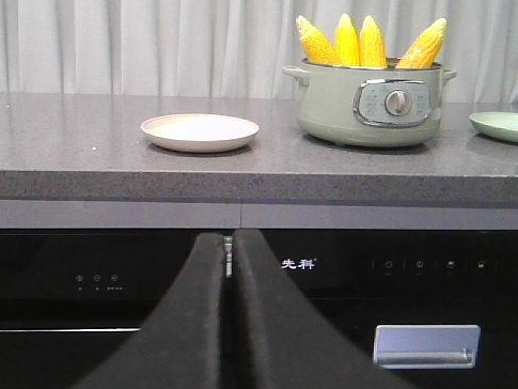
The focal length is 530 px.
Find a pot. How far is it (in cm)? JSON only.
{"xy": [370, 107], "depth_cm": 81.4}
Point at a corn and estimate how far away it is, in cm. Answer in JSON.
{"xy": [420, 57], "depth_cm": 90.3}
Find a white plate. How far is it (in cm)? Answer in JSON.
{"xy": [228, 139], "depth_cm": 79.5}
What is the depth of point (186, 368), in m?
0.068
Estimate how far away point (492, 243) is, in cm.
78.4
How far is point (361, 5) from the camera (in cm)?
131.4
